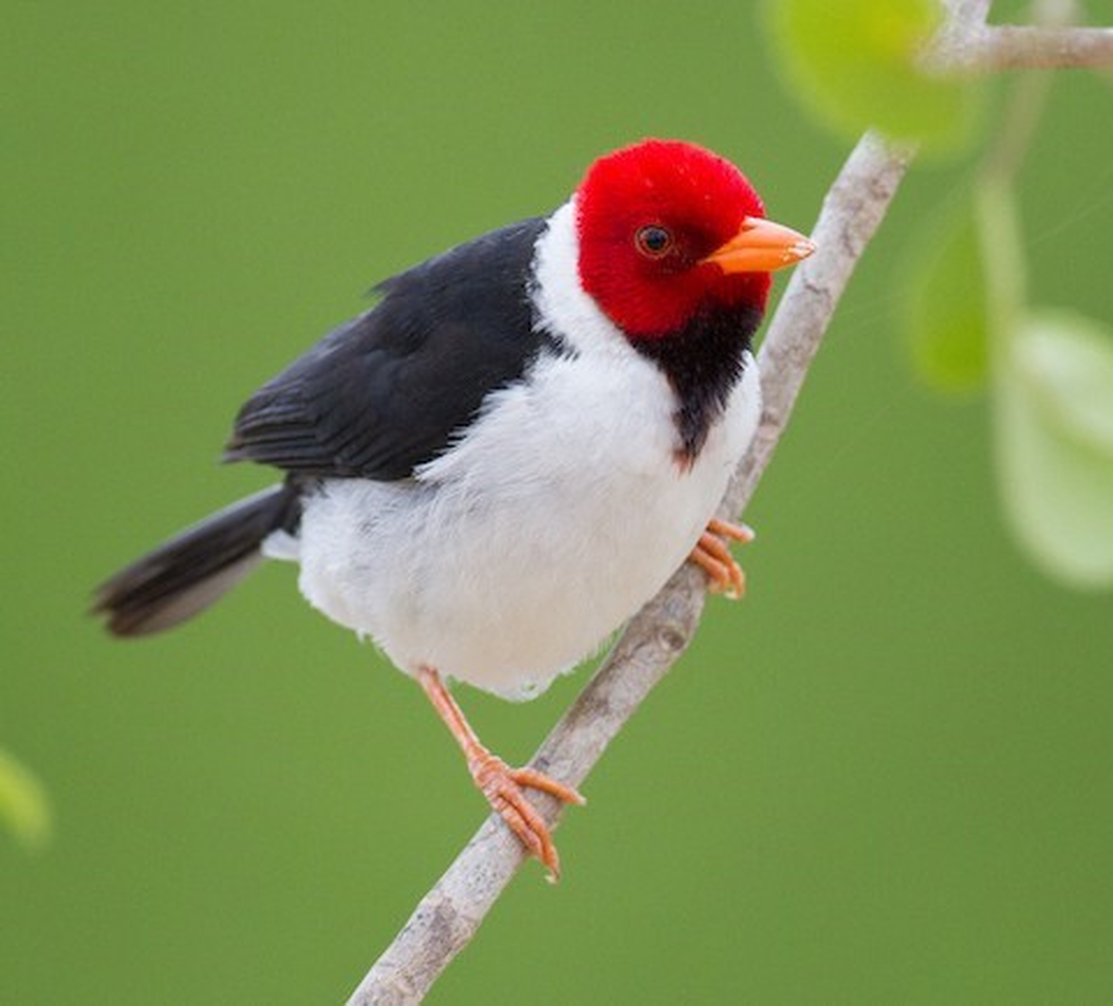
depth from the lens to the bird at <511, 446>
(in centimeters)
42.4 cm from the camera.
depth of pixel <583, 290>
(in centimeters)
41.9 cm from the camera.
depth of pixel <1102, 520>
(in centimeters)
19.6 cm from the camera.
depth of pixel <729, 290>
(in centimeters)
40.6 cm from the camera.
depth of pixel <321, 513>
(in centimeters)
48.3 cm from the camera.
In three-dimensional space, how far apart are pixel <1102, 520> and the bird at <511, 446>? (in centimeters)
Somewhere around 23.4 cm.
